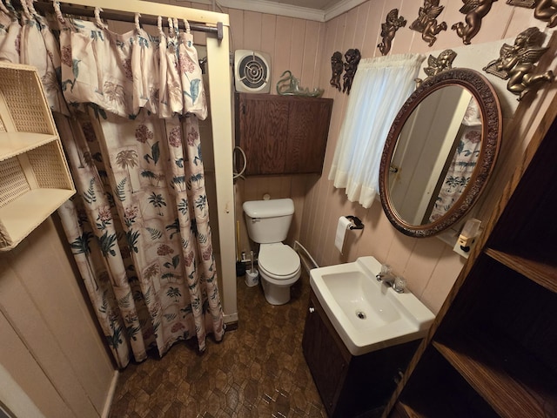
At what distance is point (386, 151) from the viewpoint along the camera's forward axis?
4.15 feet

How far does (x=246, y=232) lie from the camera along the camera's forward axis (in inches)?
91.7

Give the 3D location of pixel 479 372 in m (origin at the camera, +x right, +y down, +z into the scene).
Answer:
(0.59, 0.47, 0.67)

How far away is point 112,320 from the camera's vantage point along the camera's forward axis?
1.34m

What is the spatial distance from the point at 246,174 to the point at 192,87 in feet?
3.22

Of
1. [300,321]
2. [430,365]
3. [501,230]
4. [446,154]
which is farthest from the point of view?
[300,321]

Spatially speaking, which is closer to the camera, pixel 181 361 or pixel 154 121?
pixel 154 121

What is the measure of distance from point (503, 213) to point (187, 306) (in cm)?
170

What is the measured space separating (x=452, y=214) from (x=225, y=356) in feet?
5.42

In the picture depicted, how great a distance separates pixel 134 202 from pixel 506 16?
65.4 inches

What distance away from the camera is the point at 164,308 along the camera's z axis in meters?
1.52

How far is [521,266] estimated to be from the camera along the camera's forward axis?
1.81ft

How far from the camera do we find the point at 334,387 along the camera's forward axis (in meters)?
1.21

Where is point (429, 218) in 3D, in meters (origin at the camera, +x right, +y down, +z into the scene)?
(0.69, 0.04, 1.05)

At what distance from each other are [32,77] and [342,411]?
195 centimetres

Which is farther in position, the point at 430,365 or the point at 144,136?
the point at 144,136

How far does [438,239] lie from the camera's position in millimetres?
1044

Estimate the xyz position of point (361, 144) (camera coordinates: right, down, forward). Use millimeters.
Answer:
(518, -399, 1430)

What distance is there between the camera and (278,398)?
142cm

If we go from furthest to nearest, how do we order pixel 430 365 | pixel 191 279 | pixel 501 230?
pixel 191 279, pixel 430 365, pixel 501 230

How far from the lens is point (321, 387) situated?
1364 mm

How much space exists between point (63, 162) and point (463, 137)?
60.9 inches

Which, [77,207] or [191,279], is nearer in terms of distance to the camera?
[77,207]
